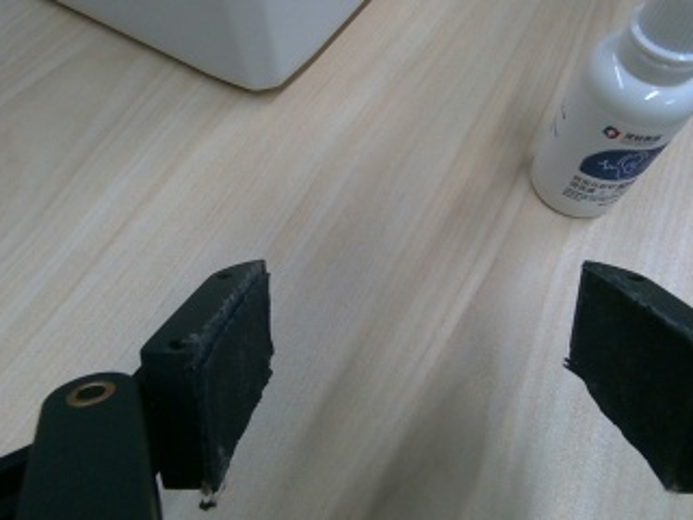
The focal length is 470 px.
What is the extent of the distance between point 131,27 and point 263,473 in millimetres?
153

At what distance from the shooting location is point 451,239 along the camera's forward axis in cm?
15.3

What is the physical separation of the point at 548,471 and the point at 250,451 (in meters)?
0.082

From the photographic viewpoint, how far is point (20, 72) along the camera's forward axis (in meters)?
0.190

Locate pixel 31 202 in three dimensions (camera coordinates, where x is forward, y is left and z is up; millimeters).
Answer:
(166, 106, 19)

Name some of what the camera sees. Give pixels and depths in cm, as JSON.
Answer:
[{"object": "small white dropper bottle", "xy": [616, 120], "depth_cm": 11.1}]

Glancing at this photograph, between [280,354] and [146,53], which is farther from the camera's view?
[146,53]

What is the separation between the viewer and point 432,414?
13.2 centimetres

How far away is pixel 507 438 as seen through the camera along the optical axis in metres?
0.128

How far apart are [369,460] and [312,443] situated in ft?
0.053

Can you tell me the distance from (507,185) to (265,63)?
0.092 meters

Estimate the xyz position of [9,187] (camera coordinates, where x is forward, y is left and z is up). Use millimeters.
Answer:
(169, 115, 25)

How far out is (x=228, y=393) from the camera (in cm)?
7.5

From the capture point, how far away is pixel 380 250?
6.03 inches

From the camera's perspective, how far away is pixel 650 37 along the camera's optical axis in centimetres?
9.8

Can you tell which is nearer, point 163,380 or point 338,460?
point 163,380

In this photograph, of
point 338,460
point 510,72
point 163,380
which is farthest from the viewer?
point 510,72

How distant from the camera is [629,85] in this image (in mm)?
106
